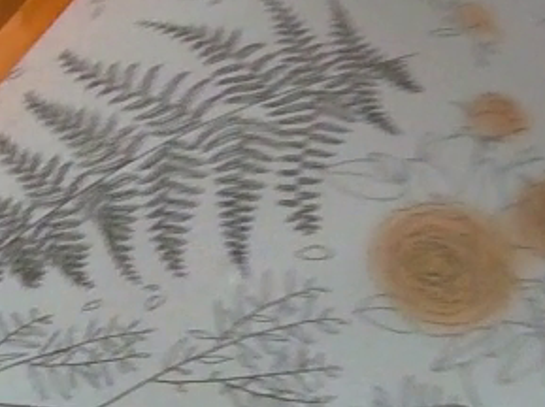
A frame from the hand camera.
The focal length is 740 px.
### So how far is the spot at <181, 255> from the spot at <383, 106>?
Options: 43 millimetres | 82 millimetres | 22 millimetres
82 millimetres

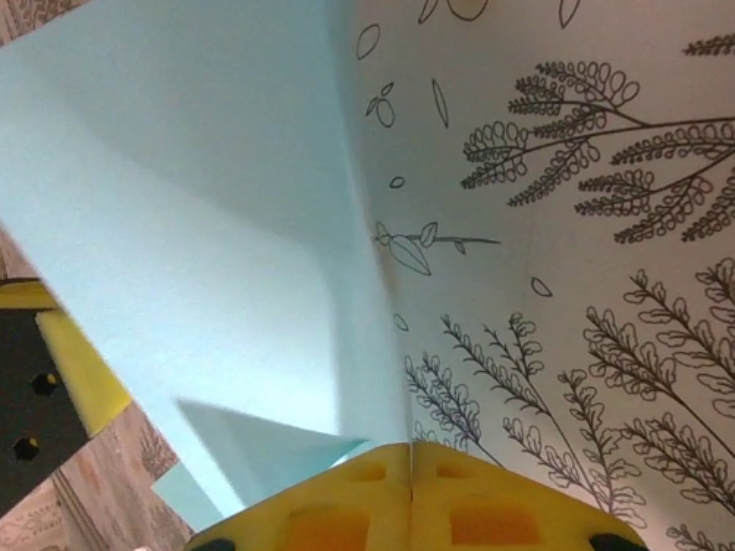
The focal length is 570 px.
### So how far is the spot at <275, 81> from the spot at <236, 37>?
9 millimetres

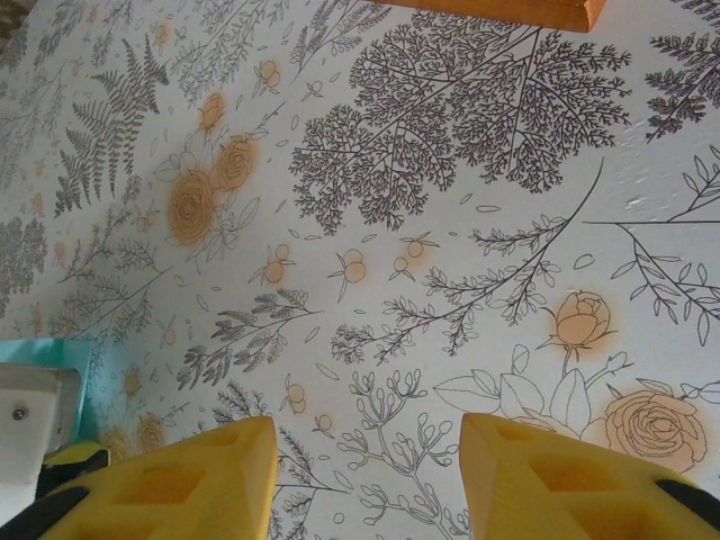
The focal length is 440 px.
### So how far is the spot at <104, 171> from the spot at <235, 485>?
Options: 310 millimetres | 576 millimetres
310 millimetres

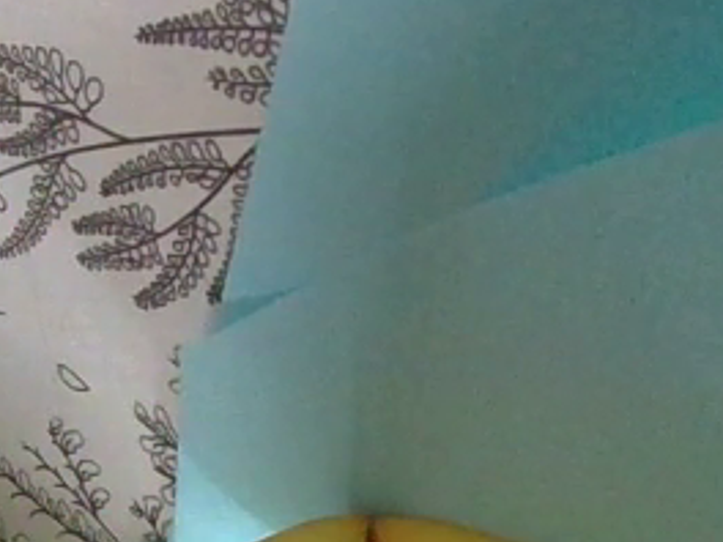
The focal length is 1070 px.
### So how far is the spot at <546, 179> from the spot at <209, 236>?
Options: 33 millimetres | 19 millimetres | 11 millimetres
33 millimetres

